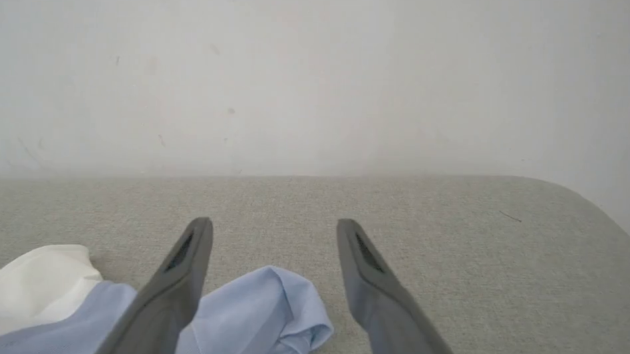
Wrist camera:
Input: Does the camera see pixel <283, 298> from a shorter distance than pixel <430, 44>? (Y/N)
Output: Y
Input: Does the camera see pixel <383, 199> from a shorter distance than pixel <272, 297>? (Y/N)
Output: N
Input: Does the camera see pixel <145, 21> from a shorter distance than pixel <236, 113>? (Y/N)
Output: Y
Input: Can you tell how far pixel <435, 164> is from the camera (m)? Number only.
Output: 0.545
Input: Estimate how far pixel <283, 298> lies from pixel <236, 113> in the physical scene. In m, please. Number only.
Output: 0.340
